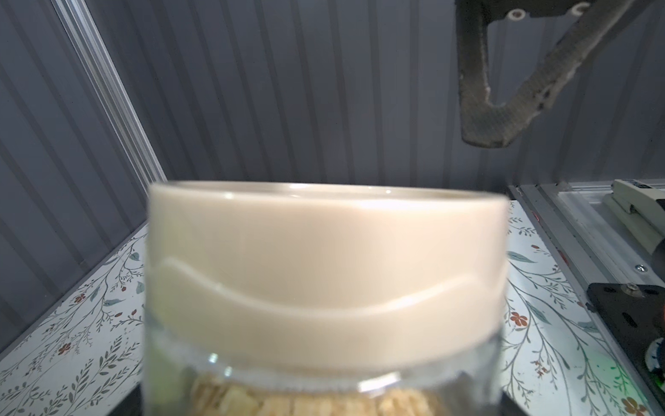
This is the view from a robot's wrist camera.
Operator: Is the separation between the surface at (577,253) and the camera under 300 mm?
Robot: no
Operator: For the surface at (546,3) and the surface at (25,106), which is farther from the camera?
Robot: the surface at (25,106)
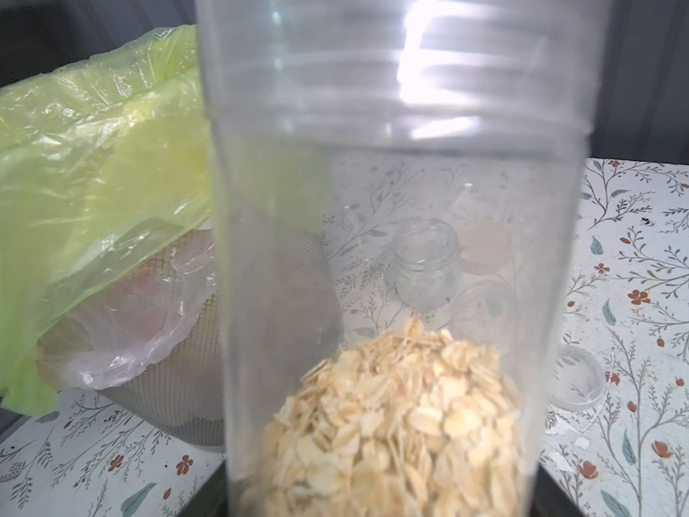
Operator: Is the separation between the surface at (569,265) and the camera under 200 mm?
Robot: no
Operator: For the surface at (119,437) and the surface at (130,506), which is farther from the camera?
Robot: the surface at (119,437)
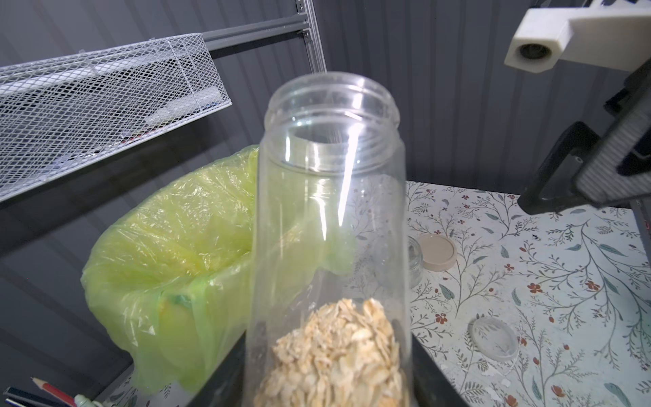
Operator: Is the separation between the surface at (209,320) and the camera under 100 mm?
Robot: no
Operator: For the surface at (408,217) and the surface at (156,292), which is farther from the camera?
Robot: the surface at (408,217)
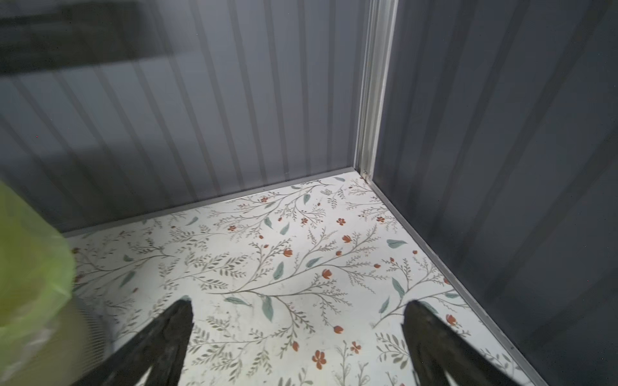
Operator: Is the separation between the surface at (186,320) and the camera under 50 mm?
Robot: no
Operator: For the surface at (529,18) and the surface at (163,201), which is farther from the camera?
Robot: the surface at (163,201)
